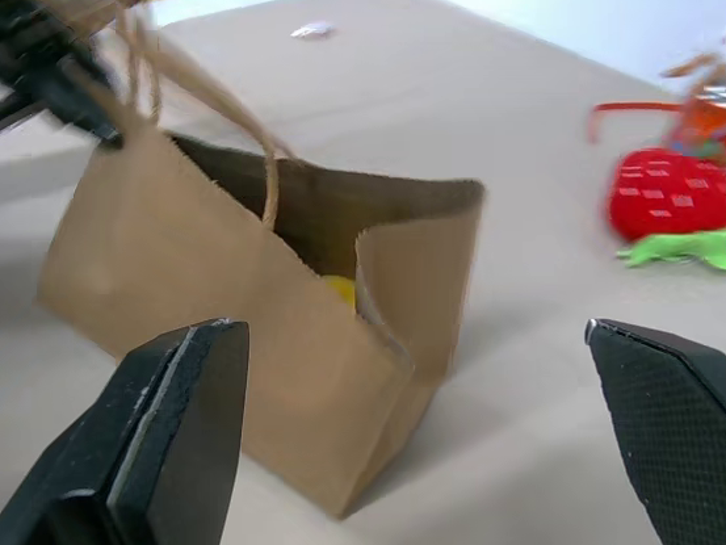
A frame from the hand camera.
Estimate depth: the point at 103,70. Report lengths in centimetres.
25.0 cm
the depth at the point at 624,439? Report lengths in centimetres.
8.8 cm
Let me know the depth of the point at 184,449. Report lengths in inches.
2.5 in
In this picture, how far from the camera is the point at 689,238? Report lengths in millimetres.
326 mm
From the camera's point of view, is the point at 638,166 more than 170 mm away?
yes
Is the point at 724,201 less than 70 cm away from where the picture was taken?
yes
